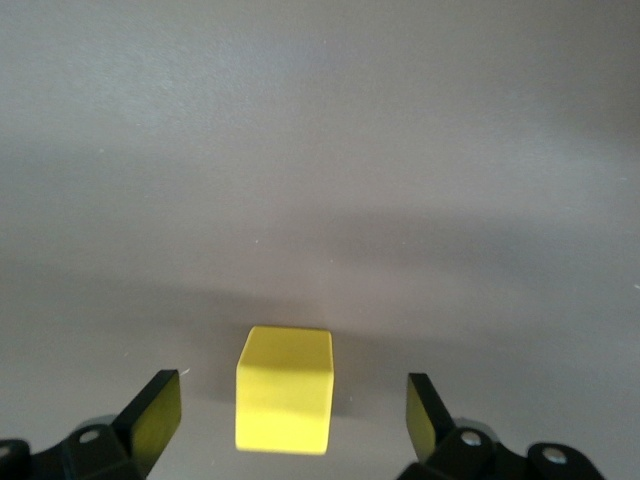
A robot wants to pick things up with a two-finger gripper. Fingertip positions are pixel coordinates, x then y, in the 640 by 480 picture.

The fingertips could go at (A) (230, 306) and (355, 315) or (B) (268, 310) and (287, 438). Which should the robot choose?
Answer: B

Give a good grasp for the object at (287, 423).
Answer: [[230, 374], [349, 383]]

